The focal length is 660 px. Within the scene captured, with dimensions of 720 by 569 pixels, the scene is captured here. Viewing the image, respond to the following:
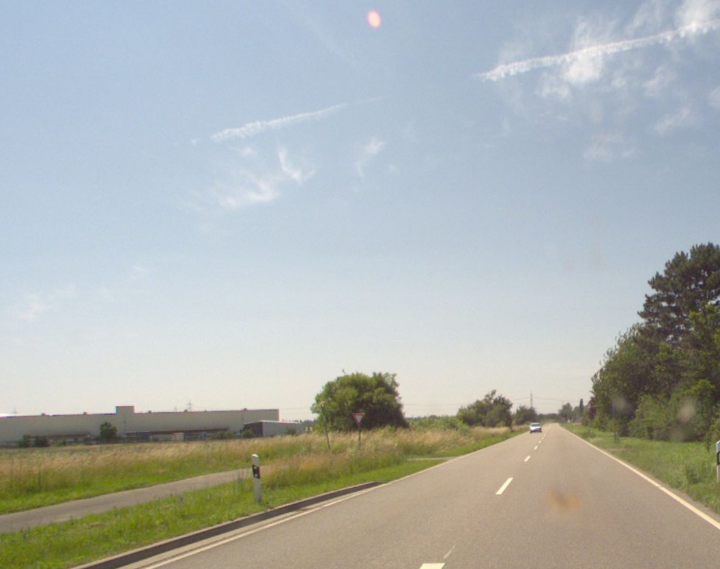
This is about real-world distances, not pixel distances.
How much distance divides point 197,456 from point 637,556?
102ft

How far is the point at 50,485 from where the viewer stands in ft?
71.8

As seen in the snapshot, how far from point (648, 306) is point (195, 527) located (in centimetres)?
4535

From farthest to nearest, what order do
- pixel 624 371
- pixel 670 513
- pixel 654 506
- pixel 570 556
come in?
pixel 624 371 > pixel 654 506 > pixel 670 513 > pixel 570 556

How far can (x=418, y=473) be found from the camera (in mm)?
22163

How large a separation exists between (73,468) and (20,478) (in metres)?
1.93

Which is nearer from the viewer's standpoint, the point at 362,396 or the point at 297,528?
the point at 297,528

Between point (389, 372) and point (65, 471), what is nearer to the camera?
point (65, 471)

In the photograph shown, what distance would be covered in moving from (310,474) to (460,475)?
4.25 meters

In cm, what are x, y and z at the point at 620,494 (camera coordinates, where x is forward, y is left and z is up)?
(1198, -506, -402)

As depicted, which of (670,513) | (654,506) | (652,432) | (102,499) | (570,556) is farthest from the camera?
(652,432)

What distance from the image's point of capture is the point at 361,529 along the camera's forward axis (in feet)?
32.3

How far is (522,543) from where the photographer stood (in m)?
7.59

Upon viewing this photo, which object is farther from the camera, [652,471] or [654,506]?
[652,471]

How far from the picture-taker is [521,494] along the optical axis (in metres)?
12.9

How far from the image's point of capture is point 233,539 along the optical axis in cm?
1019

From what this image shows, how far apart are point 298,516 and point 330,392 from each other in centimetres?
3871

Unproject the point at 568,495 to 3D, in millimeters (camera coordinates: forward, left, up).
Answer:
(12294, -4074, -4077)

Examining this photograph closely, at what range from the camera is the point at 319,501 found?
15066 mm

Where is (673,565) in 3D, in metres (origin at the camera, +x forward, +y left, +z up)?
(5.83, -3.09, -2.75)

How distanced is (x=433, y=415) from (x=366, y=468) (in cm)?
3002

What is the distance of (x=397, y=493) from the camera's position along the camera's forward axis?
1525cm

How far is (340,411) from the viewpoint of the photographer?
50.5m
